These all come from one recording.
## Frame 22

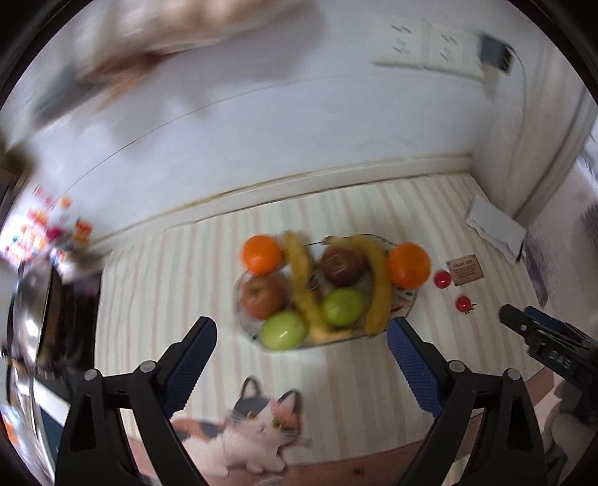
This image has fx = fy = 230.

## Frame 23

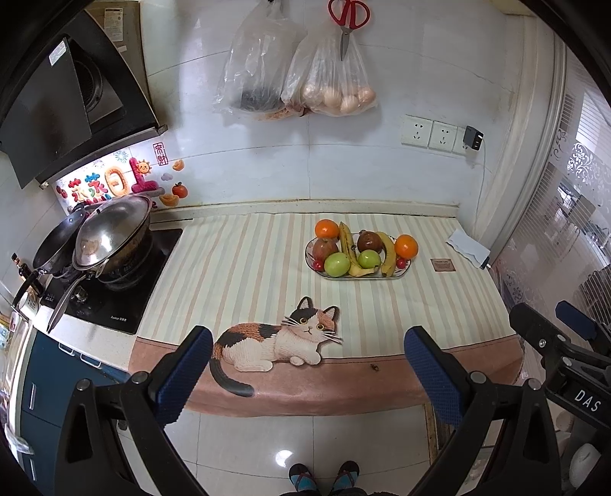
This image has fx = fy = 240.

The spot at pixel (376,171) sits 65.4 cm from the camera.
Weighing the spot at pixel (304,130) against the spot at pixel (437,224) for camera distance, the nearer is the spot at pixel (304,130).
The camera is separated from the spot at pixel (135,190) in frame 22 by 37.5 cm.
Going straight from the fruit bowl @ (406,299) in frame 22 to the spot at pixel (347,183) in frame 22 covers 26.4 cm.
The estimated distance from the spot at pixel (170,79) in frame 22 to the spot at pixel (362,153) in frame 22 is 36.7 cm.
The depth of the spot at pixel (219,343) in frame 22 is 34.2 cm.
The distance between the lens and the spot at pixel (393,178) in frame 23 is 66.9 cm.
